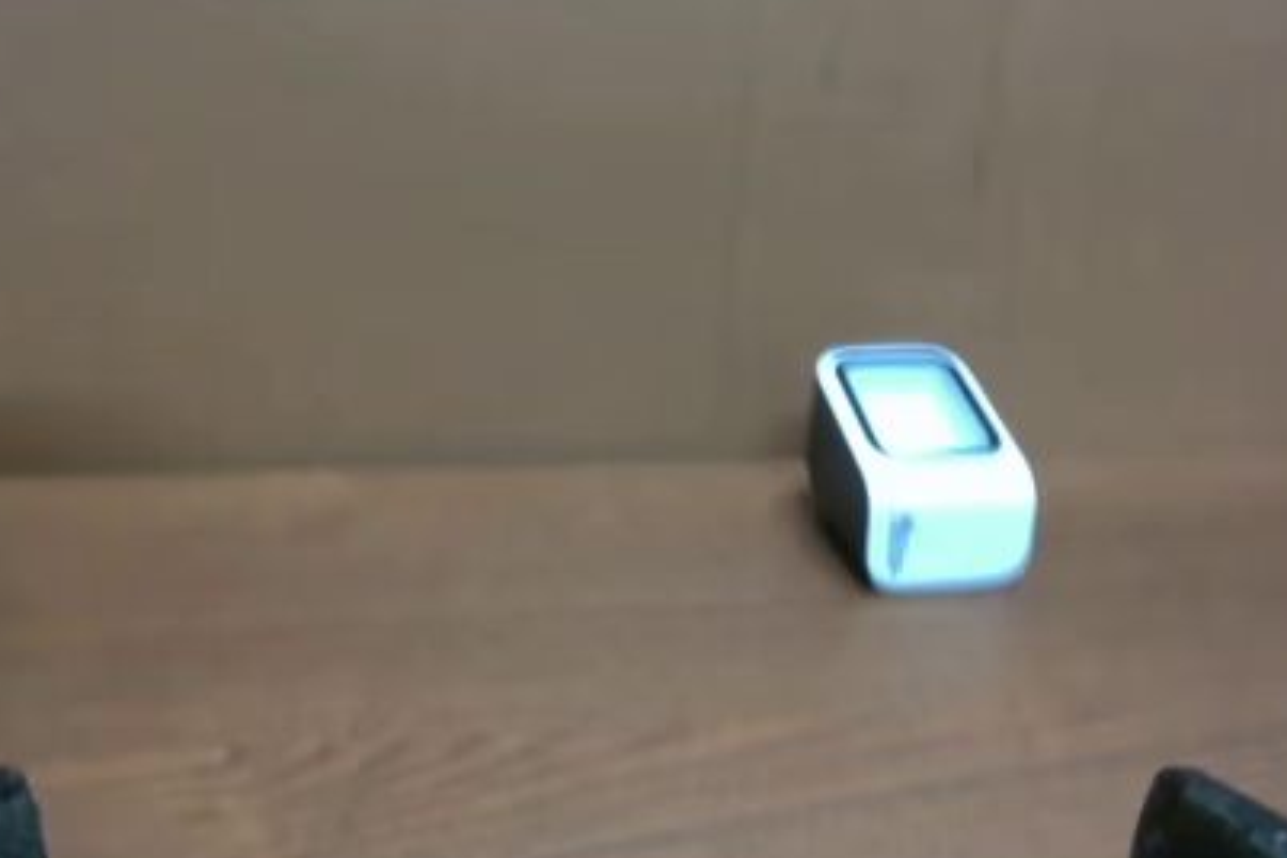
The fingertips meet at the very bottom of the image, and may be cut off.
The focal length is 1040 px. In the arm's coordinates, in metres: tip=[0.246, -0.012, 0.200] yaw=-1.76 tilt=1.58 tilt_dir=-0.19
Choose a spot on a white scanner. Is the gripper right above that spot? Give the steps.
White scanner: at (920, 465)
Going straight down, the gripper lands: below the picture
Error right in the picture ≈ 0.177 m
Error up in the picture ≈ 0.385 m
Picture right, in the arm's axes = (cos(yaw), sin(yaw)) = (cos(-1.76), sin(-1.76)) = (-0.188, -0.982)
Picture up, in the arm's axes = (-sin(yaw), cos(yaw)) = (0.982, -0.188)
Move = error right × picture right + error up × picture up = 0.177 × (-0.188, -0.982) + 0.385 × (0.982, -0.188) = (0.345, -0.246) m
Target = tip + move = (0.246, -0.012) + (0.345, -0.246) = (0.591, -0.258) m
Length of the move = √(0.345² + (-0.246)²) = 0.424 m
Lined up (within 0.02 m)? 0.424 ≥ 0.02, so no
